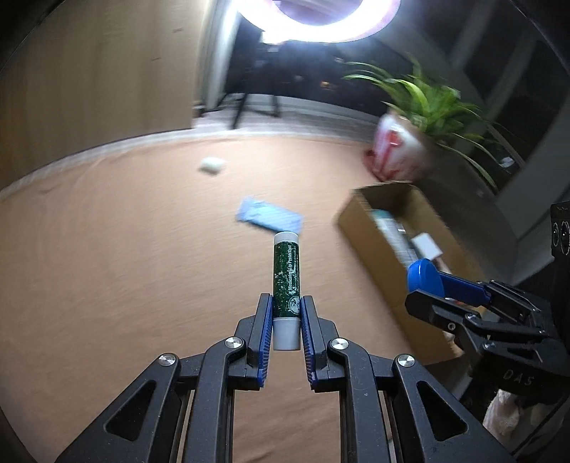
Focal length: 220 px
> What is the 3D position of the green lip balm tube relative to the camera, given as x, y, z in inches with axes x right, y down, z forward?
[0.0, 0.8, 4.7]
